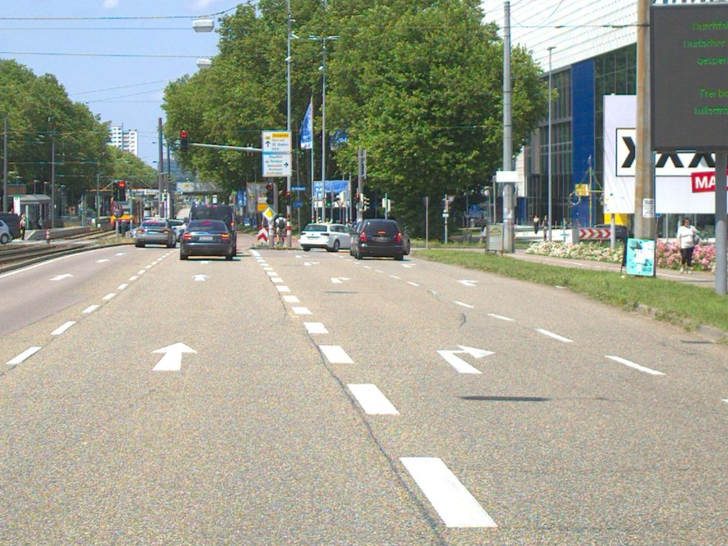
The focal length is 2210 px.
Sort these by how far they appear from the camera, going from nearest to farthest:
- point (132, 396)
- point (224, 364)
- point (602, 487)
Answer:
point (602, 487), point (132, 396), point (224, 364)

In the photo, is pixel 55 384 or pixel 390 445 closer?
pixel 390 445

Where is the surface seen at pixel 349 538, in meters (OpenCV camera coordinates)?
(-0.07, 1.23, 10.34)

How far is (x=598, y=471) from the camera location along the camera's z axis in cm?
1309

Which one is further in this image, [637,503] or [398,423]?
[398,423]

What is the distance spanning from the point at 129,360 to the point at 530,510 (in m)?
11.5

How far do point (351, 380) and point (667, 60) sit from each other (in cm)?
3255

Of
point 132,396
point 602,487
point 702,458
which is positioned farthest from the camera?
point 132,396

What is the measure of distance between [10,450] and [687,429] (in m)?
4.96

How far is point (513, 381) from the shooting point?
65.4 feet

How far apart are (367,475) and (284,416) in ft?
11.6

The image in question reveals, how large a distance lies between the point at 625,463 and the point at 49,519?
418cm

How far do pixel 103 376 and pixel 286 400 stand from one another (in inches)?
114

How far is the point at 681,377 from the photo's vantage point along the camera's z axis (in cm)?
2147

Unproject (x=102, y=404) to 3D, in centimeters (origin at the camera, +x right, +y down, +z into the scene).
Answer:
(-206, 103, 1733)

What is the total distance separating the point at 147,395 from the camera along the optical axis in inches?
708

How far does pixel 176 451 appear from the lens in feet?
45.6

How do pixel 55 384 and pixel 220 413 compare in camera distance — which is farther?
pixel 55 384

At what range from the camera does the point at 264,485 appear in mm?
12154

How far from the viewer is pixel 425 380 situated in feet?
64.9

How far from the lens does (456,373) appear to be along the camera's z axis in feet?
68.3

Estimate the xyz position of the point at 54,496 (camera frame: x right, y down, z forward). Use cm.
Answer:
(-164, 118, 1163)

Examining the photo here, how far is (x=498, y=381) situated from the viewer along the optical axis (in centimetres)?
1992
